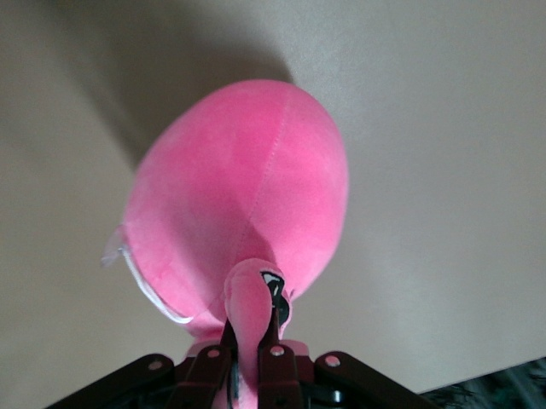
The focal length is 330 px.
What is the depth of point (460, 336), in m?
0.56
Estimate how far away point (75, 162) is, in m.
0.33
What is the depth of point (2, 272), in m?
0.40
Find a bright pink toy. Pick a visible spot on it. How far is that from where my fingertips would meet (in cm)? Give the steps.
Where the fingertips would meet: pixel (253, 325), depth ≈ 16.4 cm
Bright pink toy: pixel (237, 198), depth ≈ 17.8 cm
Forward = object depth - fingertip depth = 17.8 - 16.4 = 1.4 cm
Right of the fingertips ≈ -0.9 cm
Down from the fingertips ≈ -6.4 cm
Straight-line distance = sqrt(forward^2 + right^2 + down^2) = sqrt(1.4^2 + (-0.9)^2 + (-6.4)^2) = 6.6 cm
